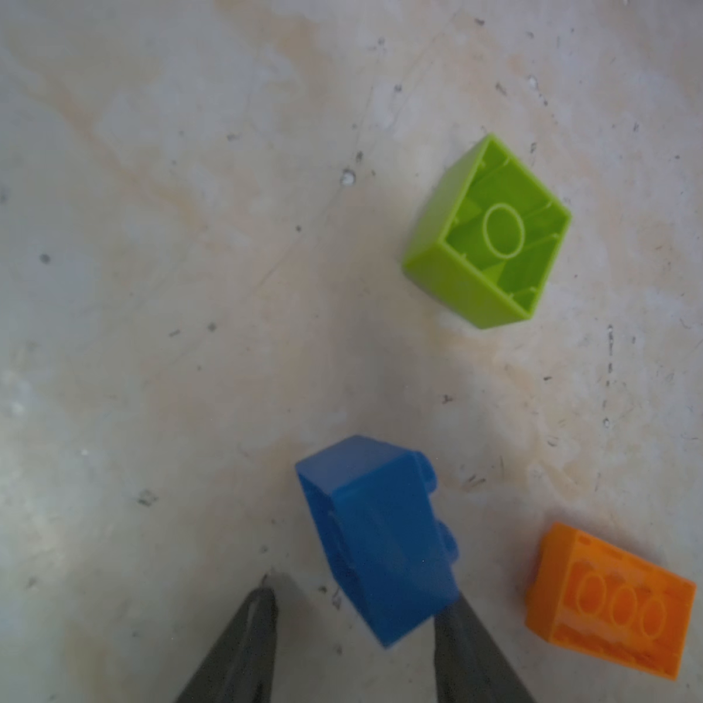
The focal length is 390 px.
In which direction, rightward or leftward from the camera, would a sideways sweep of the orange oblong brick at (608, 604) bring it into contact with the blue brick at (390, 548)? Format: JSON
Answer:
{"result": "leftward"}
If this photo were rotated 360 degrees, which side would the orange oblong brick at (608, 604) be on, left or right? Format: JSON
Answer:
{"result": "right"}
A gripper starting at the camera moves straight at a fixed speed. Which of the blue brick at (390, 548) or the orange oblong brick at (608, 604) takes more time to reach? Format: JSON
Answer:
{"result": "the orange oblong brick"}
